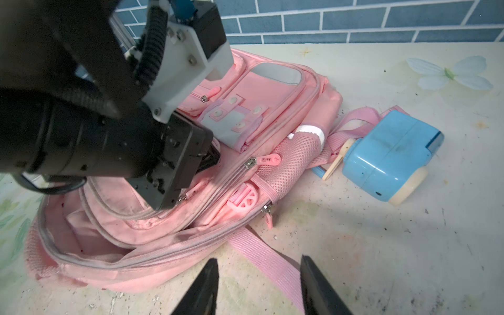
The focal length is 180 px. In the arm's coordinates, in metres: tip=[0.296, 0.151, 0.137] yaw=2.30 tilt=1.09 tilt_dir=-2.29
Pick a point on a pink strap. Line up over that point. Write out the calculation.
Pink strap: at (262, 253)
Where the gripper would land: (279, 282)
Gap right in the picture: about -0.018 m
Gap up in the picture: about 0.028 m
Picture right, in the arm's axes = (cos(yaw), sin(yaw)) = (cos(2.30), sin(2.30)) = (-0.666, 0.746)
Picture up, in the arm's axes = (-sin(yaw), cos(yaw)) = (-0.746, -0.666)
Move = gap right * picture right + gap up * picture up = -0.018 * (-0.666, 0.746) + 0.028 * (-0.746, -0.666) = (-0.009, -0.032) m
New position = tip + move = (0.296, 0.151) + (-0.009, -0.032) = (0.287, 0.119) m
Length of the move = sqrt((-0.009)^2 + (-0.032)^2) = 0.033 m
Lined up to begin with (within 0.02 m)? 0.033 >= 0.02, so no
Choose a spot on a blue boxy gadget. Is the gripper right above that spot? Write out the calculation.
Blue boxy gadget: at (392, 155)
Where the gripper would land: (279, 282)
Gap right in the picture: about 0.130 m
Gap up in the picture: about 0.098 m
Picture right, in the arm's axes = (cos(yaw), sin(yaw)) = (cos(2.30), sin(2.30)) = (-0.666, 0.746)
Picture up, in the arm's axes = (-sin(yaw), cos(yaw)) = (-0.746, -0.666)
Move = gap right * picture right + gap up * picture up = 0.130 * (-0.666, 0.746) + 0.098 * (-0.746, -0.666) = (-0.160, 0.032) m
New position = tip + move = (0.296, 0.151) + (-0.160, 0.032) = (0.136, 0.183) m
Length of the move = sqrt((-0.160)^2 + 0.032^2) = 0.163 m
Lined up (within 0.02 m)? 0.163 >= 0.02, so no
